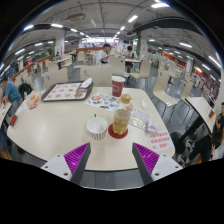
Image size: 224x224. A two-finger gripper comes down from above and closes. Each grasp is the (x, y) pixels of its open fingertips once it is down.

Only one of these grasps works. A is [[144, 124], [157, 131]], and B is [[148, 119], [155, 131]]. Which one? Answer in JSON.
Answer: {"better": "A", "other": "finger_hits_object"}

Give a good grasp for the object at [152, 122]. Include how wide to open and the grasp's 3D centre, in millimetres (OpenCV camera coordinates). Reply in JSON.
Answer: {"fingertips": [[144, 125], [158, 130]], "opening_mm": 78, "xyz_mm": [190, 80, 394]}

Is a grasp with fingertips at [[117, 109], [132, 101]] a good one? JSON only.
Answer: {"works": true}

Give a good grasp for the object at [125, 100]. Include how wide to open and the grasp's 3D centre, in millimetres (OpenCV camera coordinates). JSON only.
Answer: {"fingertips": [[118, 98], [132, 111]], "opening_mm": 70, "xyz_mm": [41, -22, 278]}

